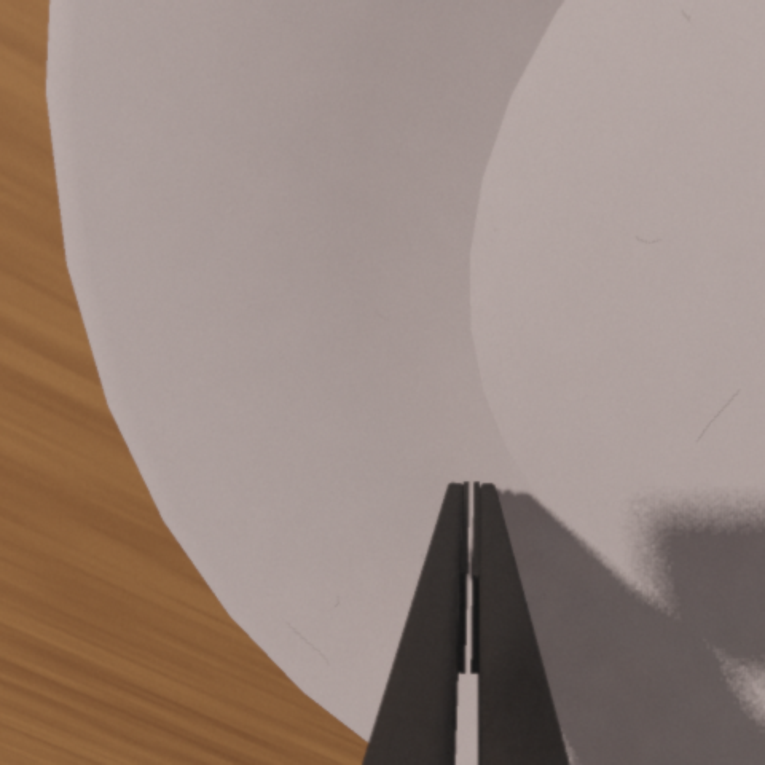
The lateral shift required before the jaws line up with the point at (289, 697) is 4 cm left.
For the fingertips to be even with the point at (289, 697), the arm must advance 2 cm.
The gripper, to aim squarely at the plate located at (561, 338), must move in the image up.
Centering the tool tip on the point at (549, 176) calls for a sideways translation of 1 cm right.
